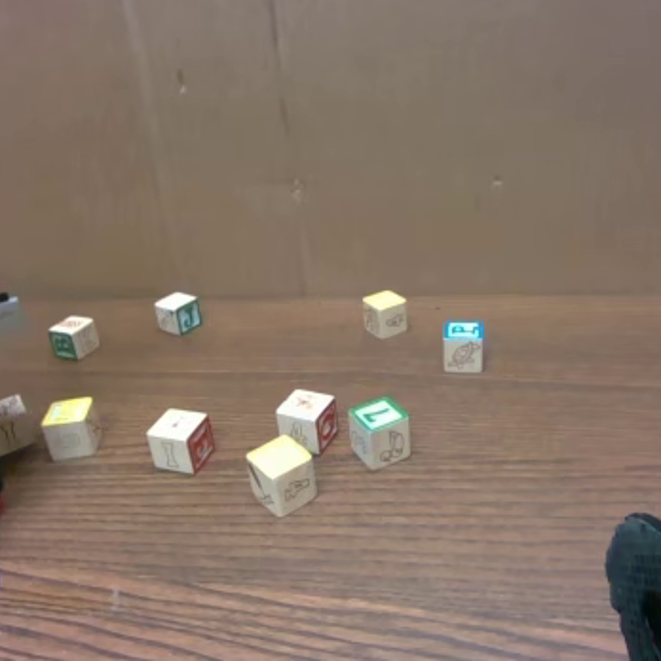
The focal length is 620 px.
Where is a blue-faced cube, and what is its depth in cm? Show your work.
Location: (462, 331)
Edge pixels: (463, 321), (463, 371)
Apparent span = 371 - 321 = 50 px
Real span ≈ 3.9 cm
Distance = focal length * real span / apparent span = 620 * 3.9 / 50 = 48.4 cm
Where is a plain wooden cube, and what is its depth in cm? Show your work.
Location: (280, 460)
Edge pixels: (266, 445), (300, 507)
Apparent span = sqrt((300 - 266)^2 + (507 - 445)^2) = 71 px
Real span ≈ 4.1 cm
Distance = focal length * real span / apparent span = 620 * 4.1 / 71 = 35.8 cm
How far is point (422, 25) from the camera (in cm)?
53.1
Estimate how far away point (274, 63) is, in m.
0.569
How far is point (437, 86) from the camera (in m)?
0.549
